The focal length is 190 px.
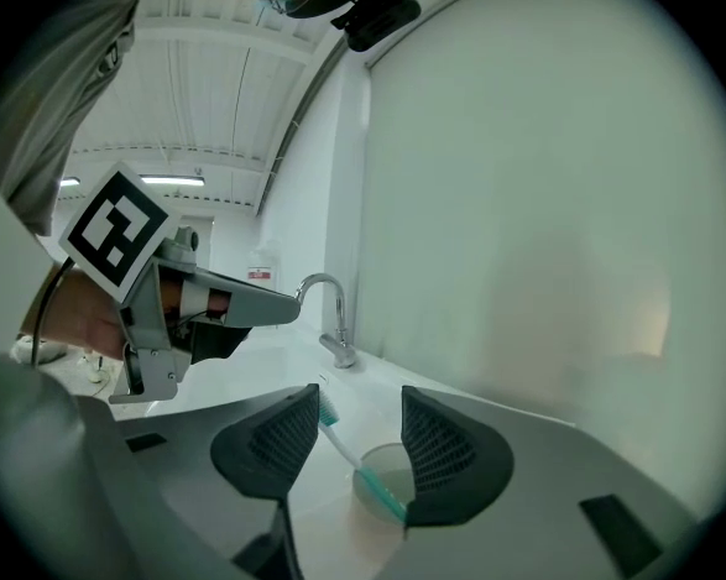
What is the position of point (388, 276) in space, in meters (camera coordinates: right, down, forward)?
(0.092, -0.048, 0.658)

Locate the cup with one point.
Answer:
(386, 479)

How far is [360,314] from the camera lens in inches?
30.87

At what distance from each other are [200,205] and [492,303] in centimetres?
513.7

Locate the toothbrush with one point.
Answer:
(345, 453)

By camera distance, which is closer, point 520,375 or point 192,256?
point 192,256

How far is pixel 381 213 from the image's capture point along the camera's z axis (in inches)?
27.71

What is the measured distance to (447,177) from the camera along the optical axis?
474 millimetres

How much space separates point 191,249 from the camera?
131 millimetres

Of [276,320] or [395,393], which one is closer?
[276,320]

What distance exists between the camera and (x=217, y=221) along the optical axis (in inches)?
132.70

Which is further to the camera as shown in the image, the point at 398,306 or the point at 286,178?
the point at 286,178

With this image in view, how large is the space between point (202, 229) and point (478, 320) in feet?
16.34

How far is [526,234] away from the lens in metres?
0.32

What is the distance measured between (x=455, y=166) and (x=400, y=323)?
506mm

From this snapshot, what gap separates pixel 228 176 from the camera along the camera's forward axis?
2496 mm

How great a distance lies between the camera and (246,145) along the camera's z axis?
1.89 m

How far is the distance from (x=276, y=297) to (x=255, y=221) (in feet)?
15.24

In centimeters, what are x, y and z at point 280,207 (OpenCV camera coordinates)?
(-83.3, -84.4, 171.4)
